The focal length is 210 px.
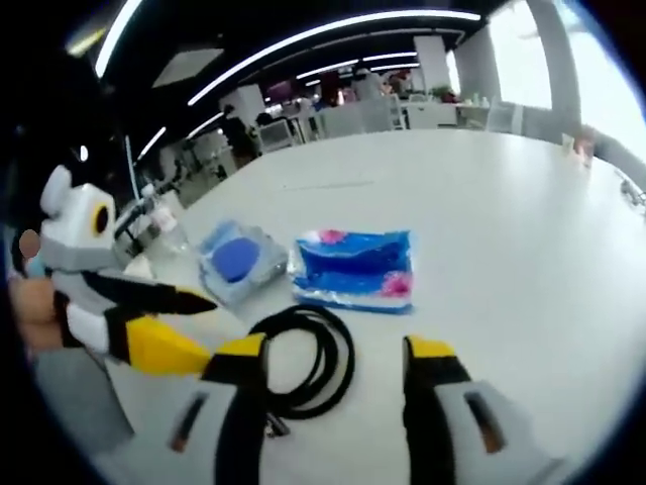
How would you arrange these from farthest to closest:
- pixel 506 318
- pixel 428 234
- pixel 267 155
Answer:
pixel 267 155 > pixel 428 234 > pixel 506 318

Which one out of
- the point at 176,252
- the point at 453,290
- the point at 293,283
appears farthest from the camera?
the point at 176,252

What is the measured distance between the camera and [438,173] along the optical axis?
38.6 cm

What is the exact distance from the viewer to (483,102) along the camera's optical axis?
74.48 inches

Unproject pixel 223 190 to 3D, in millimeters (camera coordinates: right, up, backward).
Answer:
(-426, 215, -729)

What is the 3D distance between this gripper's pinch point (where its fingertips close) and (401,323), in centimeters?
6.6

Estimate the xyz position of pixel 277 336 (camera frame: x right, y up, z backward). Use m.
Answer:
(-0.055, -0.090, -0.190)

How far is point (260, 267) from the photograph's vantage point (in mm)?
266

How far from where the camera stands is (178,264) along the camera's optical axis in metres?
0.37

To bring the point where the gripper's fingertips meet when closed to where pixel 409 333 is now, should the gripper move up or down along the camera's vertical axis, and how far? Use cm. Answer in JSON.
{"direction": "down", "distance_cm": 1.9}

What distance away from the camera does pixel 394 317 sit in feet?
0.58

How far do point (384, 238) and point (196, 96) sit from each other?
595.3 centimetres

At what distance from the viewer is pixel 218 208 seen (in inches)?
22.23

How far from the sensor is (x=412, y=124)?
93.45 inches

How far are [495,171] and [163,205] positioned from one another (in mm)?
747

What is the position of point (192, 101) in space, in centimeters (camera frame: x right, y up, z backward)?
(-357.3, 366.4, -353.2)

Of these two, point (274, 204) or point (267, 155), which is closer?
point (274, 204)

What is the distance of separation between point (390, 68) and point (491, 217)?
5.64 metres

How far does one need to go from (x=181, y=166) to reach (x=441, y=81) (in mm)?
6895

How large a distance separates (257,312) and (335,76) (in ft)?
11.29

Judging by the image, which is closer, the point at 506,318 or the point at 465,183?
the point at 506,318

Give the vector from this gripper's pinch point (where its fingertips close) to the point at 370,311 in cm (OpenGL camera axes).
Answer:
(2.5, -0.7, -6.1)

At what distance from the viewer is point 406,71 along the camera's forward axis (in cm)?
364.0

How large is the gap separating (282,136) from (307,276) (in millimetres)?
2899

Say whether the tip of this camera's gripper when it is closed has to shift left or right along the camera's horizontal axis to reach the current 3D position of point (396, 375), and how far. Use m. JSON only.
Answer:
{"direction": "right", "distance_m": 0.038}

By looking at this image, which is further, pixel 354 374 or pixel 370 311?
pixel 370 311

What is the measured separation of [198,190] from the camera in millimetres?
4266
